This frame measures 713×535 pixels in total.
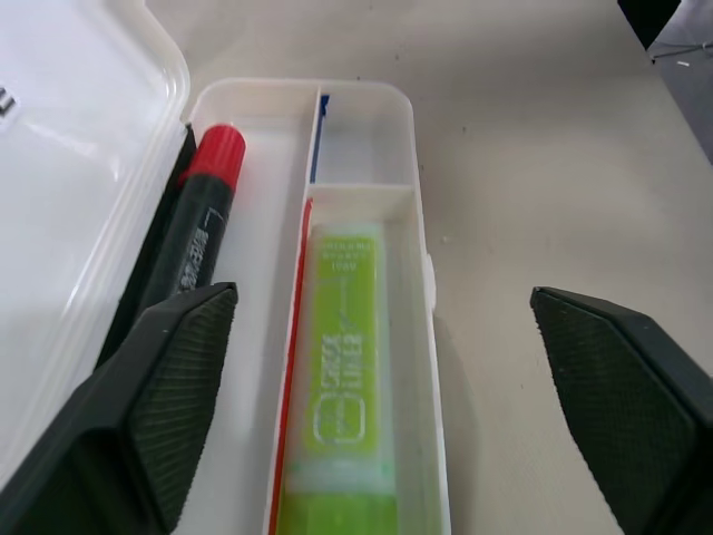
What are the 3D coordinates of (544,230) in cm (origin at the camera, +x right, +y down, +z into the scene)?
(6.8, -1.4, 15.8)

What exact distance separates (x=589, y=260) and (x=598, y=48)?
0.15 metres

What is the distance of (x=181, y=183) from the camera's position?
0.478ft

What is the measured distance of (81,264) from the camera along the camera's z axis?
11.7cm

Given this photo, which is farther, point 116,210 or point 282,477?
point 116,210

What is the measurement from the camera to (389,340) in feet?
0.42

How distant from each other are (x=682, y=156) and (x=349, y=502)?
0.19 meters

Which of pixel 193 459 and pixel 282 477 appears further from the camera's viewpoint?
pixel 282 477

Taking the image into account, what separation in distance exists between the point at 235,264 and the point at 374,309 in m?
0.05

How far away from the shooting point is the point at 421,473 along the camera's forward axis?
0.11 m

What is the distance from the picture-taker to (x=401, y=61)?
221 mm

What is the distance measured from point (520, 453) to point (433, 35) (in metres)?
0.21

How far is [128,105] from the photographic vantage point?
147mm

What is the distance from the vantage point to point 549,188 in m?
0.17

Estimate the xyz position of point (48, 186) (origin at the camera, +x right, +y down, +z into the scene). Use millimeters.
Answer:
(-81, -21, 115)

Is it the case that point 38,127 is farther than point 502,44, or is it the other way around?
point 502,44

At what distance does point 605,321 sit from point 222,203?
113 mm

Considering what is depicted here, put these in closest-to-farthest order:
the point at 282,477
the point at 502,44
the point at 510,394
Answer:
1. the point at 282,477
2. the point at 510,394
3. the point at 502,44

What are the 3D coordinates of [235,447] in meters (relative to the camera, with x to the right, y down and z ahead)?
(-0.030, 0.045, 0.110)

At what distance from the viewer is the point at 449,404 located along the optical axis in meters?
0.12

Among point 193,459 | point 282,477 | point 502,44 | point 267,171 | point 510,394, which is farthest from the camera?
point 502,44

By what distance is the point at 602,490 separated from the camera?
0.07m

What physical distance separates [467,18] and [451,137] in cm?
11.1
